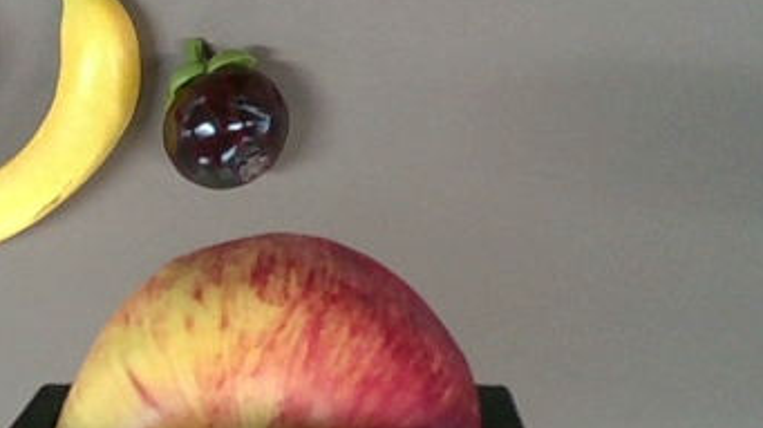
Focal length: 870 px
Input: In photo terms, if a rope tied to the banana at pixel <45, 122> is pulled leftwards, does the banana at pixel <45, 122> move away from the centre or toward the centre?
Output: away from the centre
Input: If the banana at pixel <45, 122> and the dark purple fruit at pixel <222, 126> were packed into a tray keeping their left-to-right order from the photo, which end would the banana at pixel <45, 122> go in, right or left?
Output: left
